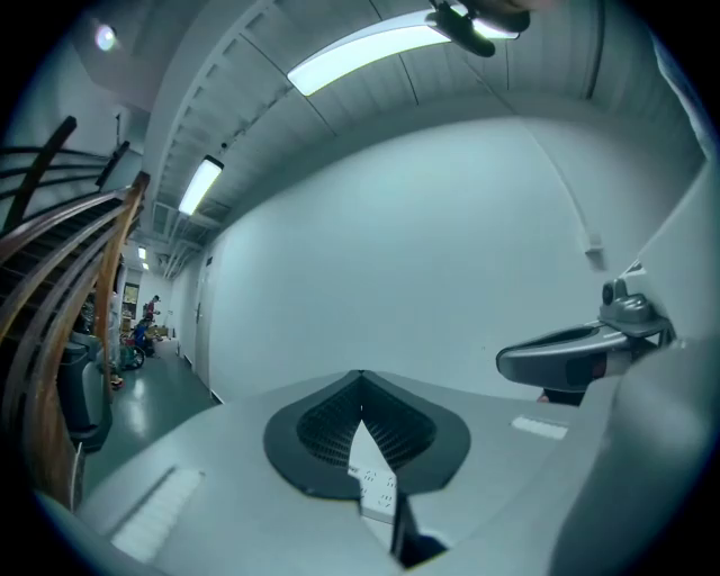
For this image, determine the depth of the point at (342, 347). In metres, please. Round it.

It's 0.77 m away.

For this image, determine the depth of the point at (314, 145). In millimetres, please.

The camera is 1300 mm from the point at (314, 145).

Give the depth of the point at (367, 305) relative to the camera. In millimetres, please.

That's 754 mm.

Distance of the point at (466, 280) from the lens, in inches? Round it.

Approximately 23 in.

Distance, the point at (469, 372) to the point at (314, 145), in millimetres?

Roughly 2003 mm.

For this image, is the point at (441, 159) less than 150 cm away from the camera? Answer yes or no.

yes

